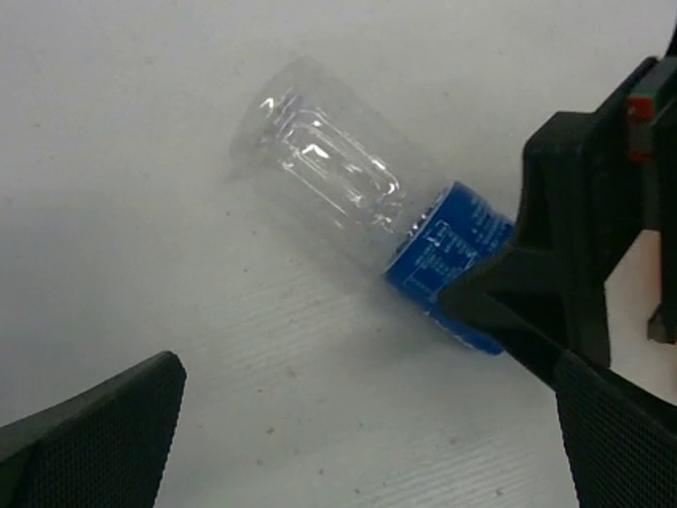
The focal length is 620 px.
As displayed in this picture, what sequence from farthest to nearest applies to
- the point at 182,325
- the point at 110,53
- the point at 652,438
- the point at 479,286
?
the point at 110,53, the point at 182,325, the point at 479,286, the point at 652,438

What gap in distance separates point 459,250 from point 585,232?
106 mm

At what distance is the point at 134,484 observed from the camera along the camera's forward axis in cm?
12.5

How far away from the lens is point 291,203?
334 millimetres

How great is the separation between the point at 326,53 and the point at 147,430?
27.6cm

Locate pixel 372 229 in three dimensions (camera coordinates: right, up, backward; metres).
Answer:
(0.019, 0.013, -0.338)

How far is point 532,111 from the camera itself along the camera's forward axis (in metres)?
0.375

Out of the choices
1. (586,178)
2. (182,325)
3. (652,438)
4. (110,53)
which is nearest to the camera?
(652,438)

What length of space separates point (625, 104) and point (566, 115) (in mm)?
17

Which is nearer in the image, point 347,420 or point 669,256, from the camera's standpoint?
point 669,256

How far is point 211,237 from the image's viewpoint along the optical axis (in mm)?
323

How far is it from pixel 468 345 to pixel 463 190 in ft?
0.291

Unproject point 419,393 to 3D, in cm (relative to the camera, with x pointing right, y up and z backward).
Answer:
(4.2, -7.3, -31.9)

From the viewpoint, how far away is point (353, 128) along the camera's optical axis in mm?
352

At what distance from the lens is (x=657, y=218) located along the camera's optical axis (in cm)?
18.9

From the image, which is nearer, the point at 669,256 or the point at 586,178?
the point at 586,178

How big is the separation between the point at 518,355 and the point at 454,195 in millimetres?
83

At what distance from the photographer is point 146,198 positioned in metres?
0.323

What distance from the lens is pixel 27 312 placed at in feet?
0.984

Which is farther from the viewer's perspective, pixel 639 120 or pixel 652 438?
pixel 639 120

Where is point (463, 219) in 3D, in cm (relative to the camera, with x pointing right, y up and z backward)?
(5.7, 1.5, -27.9)

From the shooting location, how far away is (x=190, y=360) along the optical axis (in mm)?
305

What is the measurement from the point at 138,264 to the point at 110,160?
0.055m
